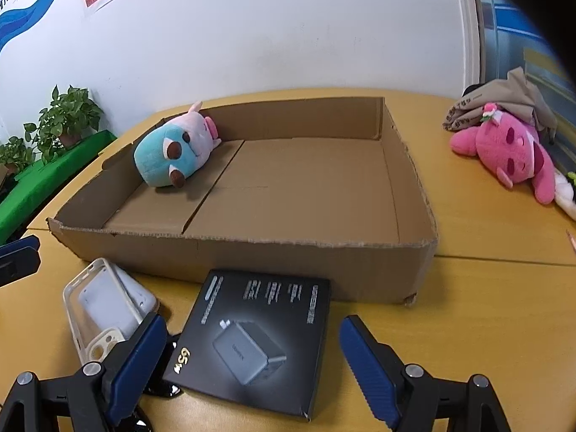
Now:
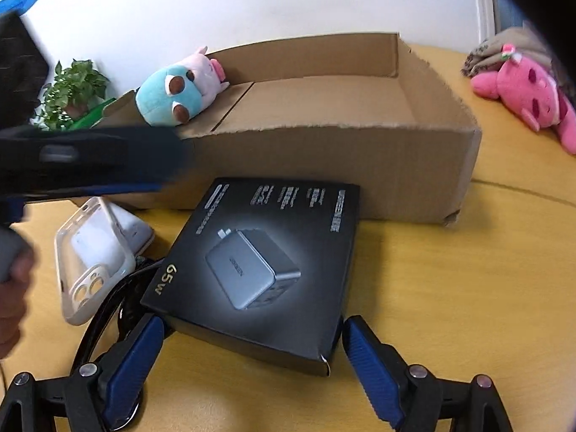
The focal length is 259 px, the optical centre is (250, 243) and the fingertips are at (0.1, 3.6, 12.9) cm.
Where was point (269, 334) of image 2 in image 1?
[266, 400]
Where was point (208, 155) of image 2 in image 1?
[206, 250]
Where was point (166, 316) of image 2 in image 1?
[186, 385]
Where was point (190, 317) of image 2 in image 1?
[205, 390]
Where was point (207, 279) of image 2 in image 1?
[216, 362]
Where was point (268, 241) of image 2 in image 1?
[260, 332]
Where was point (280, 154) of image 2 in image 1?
[268, 258]
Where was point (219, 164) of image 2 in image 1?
[214, 256]
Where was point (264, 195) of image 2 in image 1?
[253, 290]
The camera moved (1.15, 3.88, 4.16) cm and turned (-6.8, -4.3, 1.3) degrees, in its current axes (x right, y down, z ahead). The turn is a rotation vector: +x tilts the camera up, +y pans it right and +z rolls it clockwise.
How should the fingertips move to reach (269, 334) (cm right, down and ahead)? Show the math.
In image 1: (266, 400)
Lens distortion: too large to triangulate
Depth ≈ 9.8 cm
Right of the camera ≈ 0.7 cm
Down from the camera ≈ 3.6 cm
Offset = (right, down, depth) − fingertips = (0.7, 3.6, 9.8) − (0.1, 3.6, 12.9) = (0.6, 0.0, -3.1) cm
Would closing now pinch that exact spot? maybe
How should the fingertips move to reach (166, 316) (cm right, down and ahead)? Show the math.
In image 1: (186, 385)
Lens distortion: too large to triangulate
Depth ≈ 11.8 cm
Right of the camera ≈ -4.1 cm
Down from the camera ≈ 3.6 cm
Offset = (right, down, depth) − fingertips = (-4.1, 3.6, 11.8) − (0.1, 3.6, 12.9) = (-4.2, 0.0, -1.1) cm
Would closing now pinch that exact spot? maybe
